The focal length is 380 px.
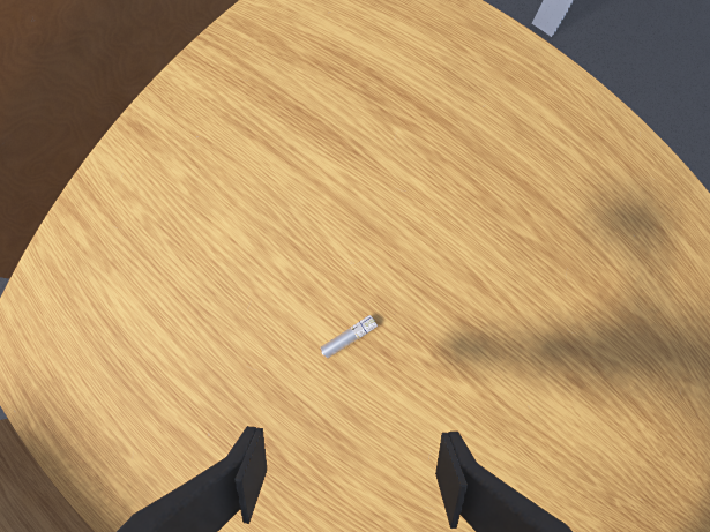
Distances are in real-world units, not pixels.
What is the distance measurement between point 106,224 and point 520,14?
1781 mm

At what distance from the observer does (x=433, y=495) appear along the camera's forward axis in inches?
10.24

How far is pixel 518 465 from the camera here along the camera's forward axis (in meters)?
0.260

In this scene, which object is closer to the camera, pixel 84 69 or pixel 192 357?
pixel 192 357

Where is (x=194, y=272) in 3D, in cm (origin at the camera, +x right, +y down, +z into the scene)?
(-13.1, 0.6, 29.3)

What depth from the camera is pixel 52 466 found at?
271mm

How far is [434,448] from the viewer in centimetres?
26.6

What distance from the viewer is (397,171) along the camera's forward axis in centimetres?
29.8

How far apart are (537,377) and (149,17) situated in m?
0.657

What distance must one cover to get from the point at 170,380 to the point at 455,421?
0.757ft

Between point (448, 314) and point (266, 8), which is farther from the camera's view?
point (266, 8)

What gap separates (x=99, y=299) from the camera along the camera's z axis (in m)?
0.293

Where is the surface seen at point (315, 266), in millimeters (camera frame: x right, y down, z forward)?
(-30, 0, 289)

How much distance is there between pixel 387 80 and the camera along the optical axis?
1.019ft

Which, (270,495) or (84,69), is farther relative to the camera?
(84,69)

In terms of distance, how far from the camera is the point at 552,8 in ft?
3.847

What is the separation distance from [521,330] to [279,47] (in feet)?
1.089

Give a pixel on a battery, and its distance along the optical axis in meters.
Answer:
[349, 337], 0.271 meters
